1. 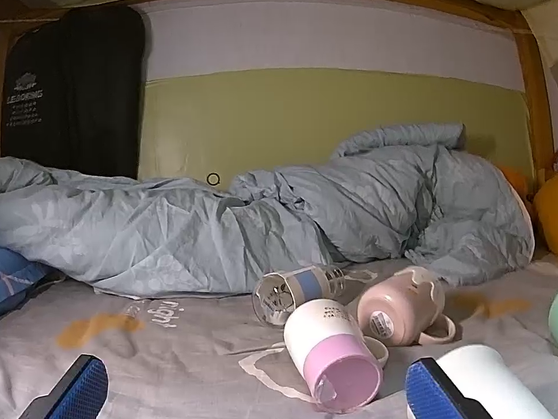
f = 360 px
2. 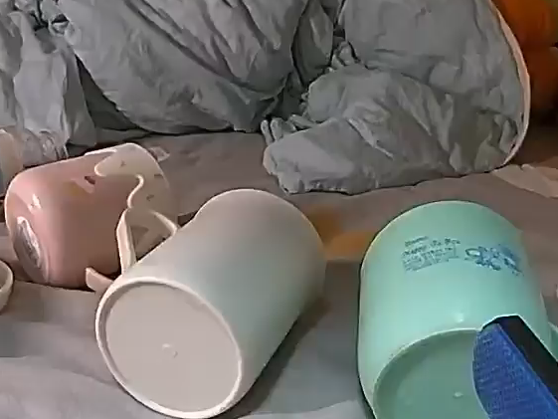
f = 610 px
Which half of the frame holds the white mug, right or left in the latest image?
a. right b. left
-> b
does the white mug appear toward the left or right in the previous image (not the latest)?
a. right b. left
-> a
